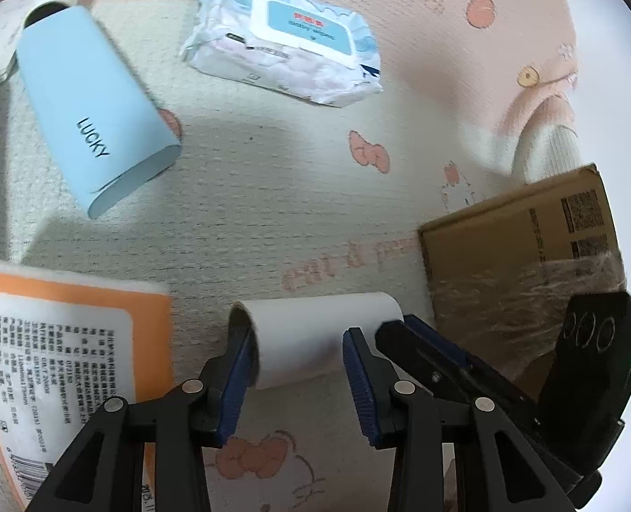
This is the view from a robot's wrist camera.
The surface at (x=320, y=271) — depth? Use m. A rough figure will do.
Looks like 0.19 m.

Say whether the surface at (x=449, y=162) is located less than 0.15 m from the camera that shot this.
No.

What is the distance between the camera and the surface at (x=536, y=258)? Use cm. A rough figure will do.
About 17 cm from the camera.

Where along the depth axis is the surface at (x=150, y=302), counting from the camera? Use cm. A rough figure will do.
Close to 8 cm.

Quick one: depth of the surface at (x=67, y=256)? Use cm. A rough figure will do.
10 cm or so.

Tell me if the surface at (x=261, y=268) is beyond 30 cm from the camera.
No.

